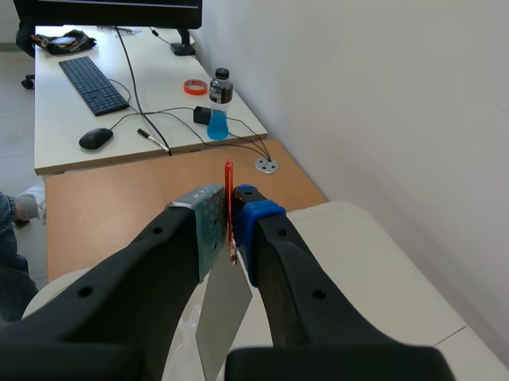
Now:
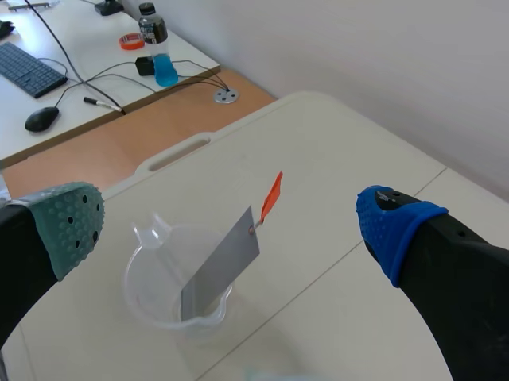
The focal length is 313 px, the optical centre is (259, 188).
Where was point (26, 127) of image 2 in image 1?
[80, 142]
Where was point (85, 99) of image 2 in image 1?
[139, 130]
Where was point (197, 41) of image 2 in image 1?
[253, 105]
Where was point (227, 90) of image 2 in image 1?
[269, 160]
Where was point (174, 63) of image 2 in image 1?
[228, 119]
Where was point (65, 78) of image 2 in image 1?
[127, 105]
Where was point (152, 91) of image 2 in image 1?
[200, 141]
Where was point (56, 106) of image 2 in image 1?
[111, 129]
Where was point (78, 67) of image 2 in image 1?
[141, 98]
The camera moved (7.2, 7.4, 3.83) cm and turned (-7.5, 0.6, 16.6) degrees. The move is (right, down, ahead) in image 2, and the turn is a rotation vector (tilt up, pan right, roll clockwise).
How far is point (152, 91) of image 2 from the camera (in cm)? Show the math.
Match in image 1: (200, 141)
Lens distortion: small
Corrected for the turn = (200, 141) rotated by (7.5, -0.6, -16.6) degrees = (178, 119)
Shift in y = 119 - 91 = 28 px
Pixels from centre = 119 - 188 = -69 px
Depth = (focal length * move down - pixels from centre * move ahead) / shift = (313 * 7.4 - (-69) * 3.83) / 28 = (2316.2 - (-264.27)) / 28 = 2580.47 / 28 = 92.2 cm
